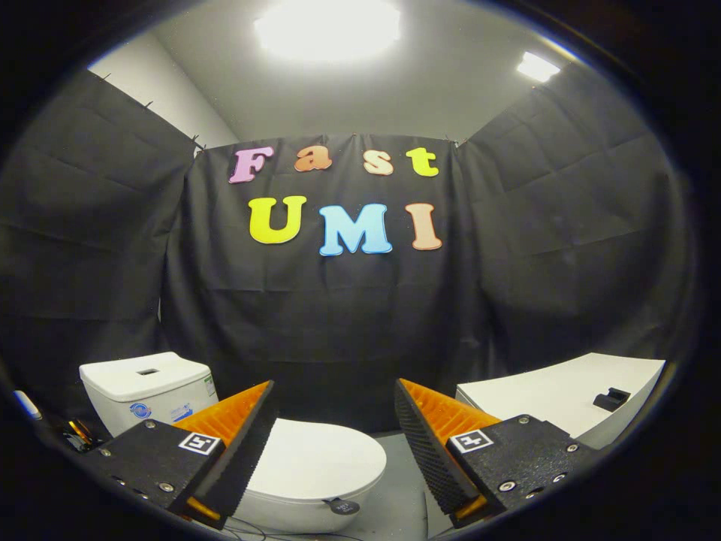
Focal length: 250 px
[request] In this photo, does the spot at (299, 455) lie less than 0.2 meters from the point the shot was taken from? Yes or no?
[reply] no
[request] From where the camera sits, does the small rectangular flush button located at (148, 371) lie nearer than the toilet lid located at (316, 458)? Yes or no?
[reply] no
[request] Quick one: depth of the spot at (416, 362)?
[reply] ~116.4 centimeters
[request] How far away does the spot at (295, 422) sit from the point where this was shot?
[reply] ~53.6 centimeters
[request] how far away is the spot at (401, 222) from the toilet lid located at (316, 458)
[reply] ~121.5 centimeters
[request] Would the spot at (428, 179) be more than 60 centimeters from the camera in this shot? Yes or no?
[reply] yes
